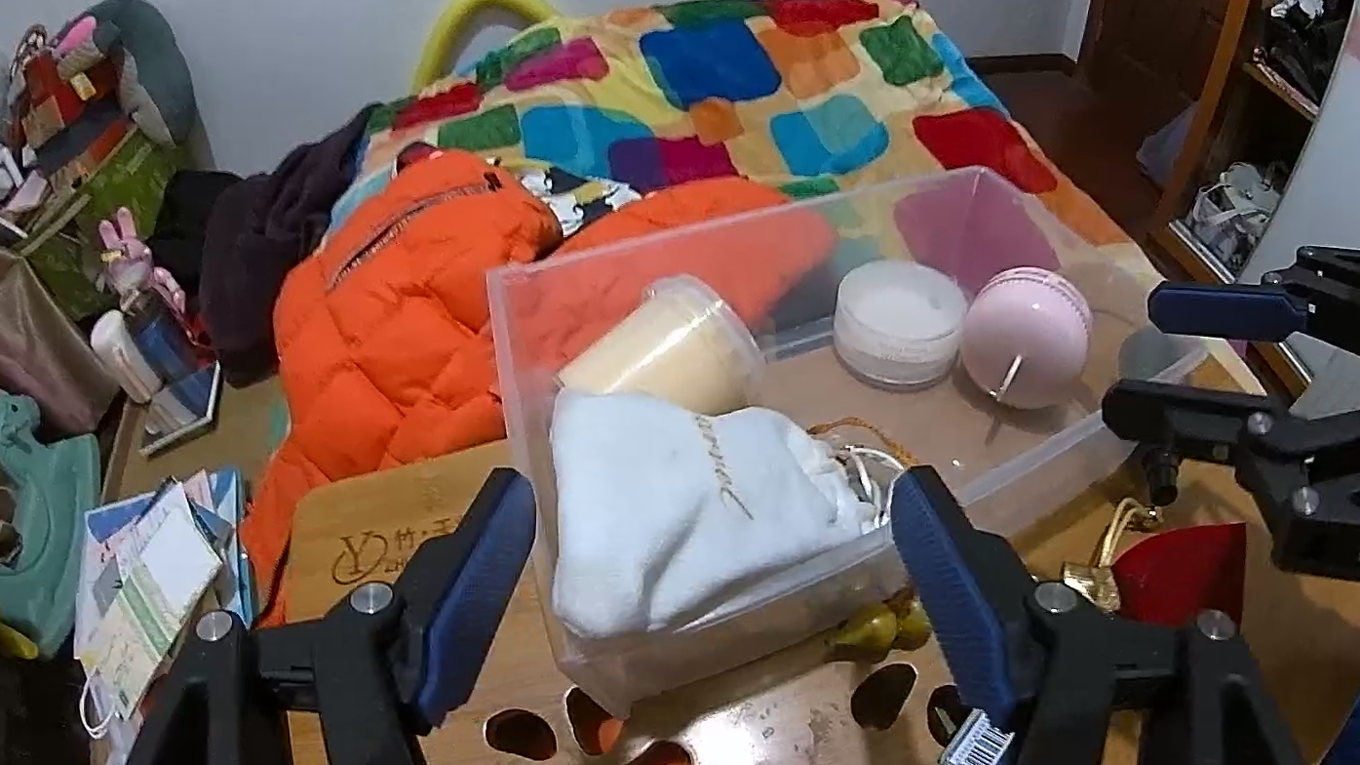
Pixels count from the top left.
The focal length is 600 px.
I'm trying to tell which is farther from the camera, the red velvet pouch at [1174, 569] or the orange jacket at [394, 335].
orange jacket
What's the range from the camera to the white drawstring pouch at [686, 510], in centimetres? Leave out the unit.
13.1
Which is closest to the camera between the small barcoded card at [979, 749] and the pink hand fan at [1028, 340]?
small barcoded card
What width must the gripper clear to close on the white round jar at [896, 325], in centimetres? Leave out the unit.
6.1
